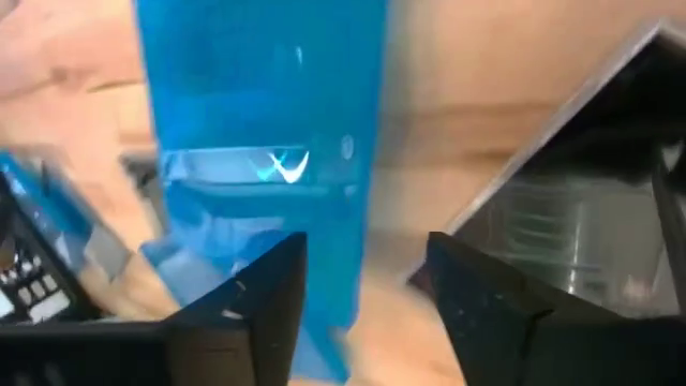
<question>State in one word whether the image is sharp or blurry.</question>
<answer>Blurry</answer>
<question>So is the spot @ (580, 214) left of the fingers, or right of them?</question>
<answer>Right.</answer>
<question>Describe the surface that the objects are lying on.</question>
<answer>The objects are on a light brown surface that looks like wood.</answer>
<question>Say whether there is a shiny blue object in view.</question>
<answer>Yes, there is a shiny blue object.</answer>
